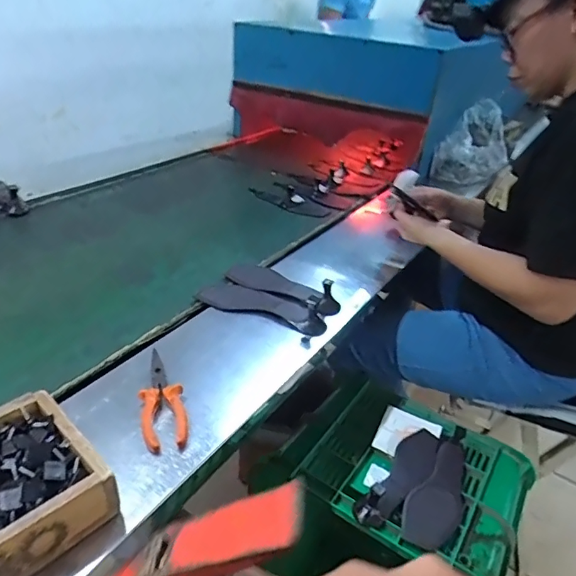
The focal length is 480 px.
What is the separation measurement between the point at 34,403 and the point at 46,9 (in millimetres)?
1954

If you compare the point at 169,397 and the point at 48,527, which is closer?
the point at 48,527

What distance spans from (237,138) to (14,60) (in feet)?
3.434

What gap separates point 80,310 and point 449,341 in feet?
2.038

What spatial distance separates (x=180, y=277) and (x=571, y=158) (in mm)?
697

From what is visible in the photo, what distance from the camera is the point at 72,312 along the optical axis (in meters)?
0.743

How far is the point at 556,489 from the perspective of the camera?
1434mm

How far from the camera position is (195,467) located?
1.749ft

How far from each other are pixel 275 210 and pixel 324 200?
13.4 centimetres

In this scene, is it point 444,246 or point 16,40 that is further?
point 16,40

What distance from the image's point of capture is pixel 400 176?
1.150 metres

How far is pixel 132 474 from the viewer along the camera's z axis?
526mm

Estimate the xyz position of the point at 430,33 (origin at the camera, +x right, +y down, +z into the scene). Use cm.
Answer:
(64.9, -116.1, 219.1)

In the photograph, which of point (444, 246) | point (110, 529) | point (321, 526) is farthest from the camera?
point (444, 246)

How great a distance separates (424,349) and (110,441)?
0.538 m

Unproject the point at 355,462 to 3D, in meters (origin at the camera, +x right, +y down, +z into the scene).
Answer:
(0.111, 0.288, 0.793)

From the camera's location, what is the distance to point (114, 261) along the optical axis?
0.874 metres

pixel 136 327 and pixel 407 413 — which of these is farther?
pixel 407 413

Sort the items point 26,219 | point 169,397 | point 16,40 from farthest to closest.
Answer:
point 16,40 → point 26,219 → point 169,397

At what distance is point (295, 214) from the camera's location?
1164 mm

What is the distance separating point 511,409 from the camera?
90.3 cm

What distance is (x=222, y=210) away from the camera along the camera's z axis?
3.774ft

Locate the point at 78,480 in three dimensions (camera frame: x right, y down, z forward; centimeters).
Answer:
(-19.5, 18.0, 44.9)
